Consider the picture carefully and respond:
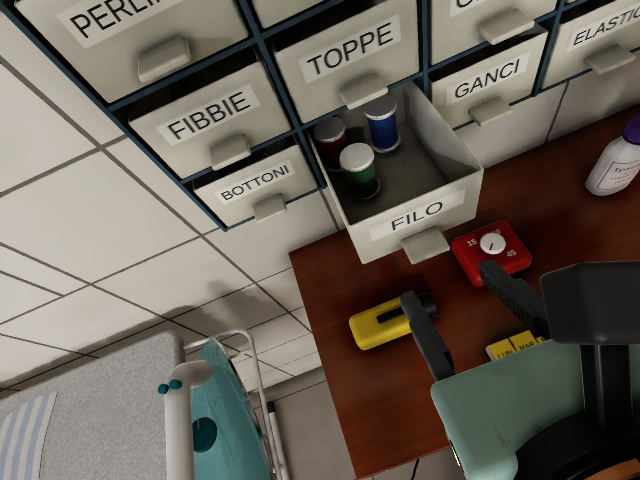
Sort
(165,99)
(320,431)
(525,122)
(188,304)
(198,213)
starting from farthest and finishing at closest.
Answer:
1. (320,431)
2. (188,304)
3. (525,122)
4. (198,213)
5. (165,99)

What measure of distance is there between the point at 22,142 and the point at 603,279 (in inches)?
18.62

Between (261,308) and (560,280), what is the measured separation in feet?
2.49

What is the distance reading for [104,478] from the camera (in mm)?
537

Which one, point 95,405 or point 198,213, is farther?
point 95,405

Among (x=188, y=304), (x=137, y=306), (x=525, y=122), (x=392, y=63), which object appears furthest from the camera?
(x=188, y=304)

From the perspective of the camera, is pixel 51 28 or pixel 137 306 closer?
pixel 51 28

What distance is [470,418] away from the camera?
14.6 cm

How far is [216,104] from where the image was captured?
0.777ft

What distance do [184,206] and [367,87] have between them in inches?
13.32

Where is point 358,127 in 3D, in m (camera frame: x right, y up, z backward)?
(0.036, 0.106, -0.334)

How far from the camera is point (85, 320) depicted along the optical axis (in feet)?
2.13

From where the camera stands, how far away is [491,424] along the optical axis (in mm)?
141

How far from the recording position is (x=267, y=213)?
1.034ft

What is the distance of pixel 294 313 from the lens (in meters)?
0.91

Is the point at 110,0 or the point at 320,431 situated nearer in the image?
the point at 110,0

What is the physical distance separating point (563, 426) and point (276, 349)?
1.03m

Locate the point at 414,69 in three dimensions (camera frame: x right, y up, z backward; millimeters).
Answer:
(70, 126, -262)

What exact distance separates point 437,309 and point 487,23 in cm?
36.9

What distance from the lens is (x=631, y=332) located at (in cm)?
9.8

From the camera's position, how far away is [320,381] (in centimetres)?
137.3

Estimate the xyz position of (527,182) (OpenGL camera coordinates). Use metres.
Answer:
(0.353, 0.098, -0.601)

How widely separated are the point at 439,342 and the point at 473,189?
10.8 centimetres
